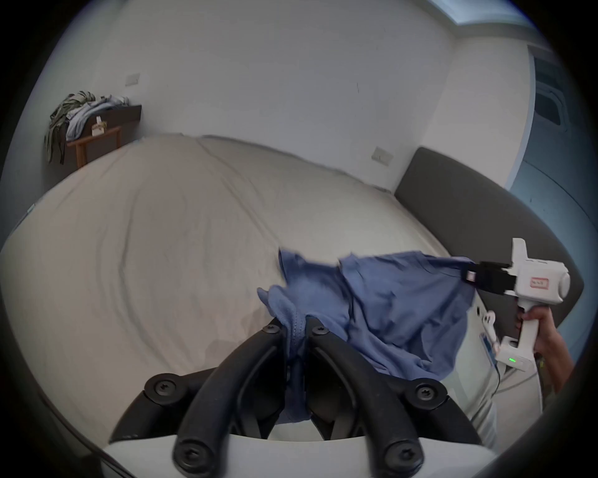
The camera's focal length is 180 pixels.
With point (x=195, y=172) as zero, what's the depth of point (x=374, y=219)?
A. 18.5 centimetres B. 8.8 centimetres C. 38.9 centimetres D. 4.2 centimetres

A. 18.5 centimetres

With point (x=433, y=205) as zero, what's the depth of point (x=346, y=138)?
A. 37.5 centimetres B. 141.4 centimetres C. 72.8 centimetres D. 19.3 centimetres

D. 19.3 centimetres

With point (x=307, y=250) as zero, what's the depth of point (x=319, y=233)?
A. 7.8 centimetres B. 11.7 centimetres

A. 7.8 centimetres

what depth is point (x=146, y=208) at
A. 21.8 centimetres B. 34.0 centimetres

B. 34.0 centimetres

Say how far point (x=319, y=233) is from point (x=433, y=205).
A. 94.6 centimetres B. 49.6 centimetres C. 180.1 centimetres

A. 94.6 centimetres

